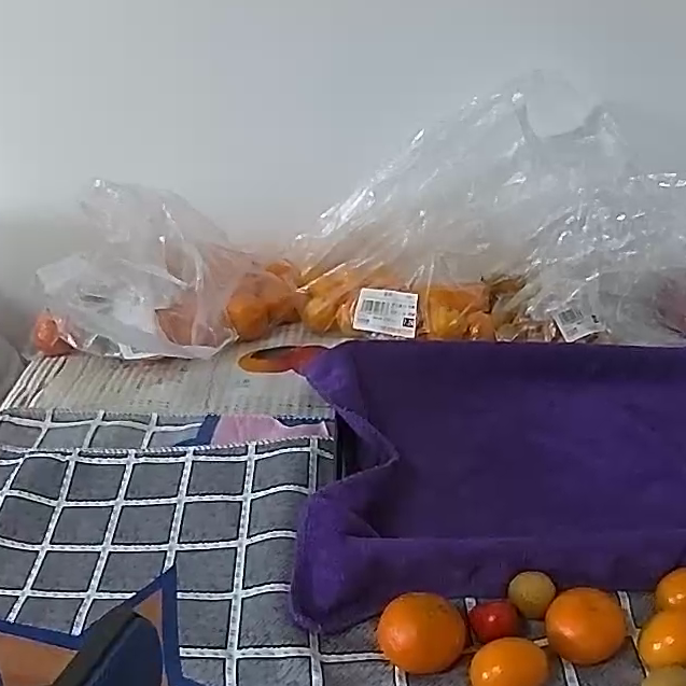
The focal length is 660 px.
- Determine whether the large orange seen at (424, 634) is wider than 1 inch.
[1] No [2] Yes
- 2
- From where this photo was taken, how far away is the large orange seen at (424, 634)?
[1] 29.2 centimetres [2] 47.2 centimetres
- 1
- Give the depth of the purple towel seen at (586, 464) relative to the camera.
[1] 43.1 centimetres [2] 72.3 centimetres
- 1
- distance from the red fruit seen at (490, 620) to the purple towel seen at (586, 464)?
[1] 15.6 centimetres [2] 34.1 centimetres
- 1
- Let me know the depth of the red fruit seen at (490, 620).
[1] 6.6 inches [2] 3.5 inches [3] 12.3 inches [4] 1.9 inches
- 3
